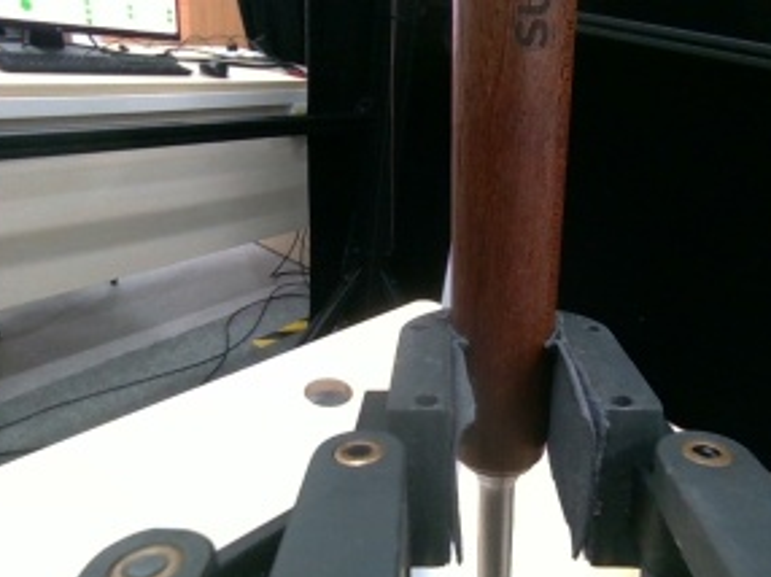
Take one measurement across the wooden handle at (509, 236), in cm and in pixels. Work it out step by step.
Physical size ≈ 1.6 cm
Edge pixels: (454, 236), (560, 237)
Apparent size = √((560 − 454)² + (237 − 236)²) = 106 px
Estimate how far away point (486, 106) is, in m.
0.084
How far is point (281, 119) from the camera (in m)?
1.223
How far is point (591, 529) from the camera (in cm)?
8.1
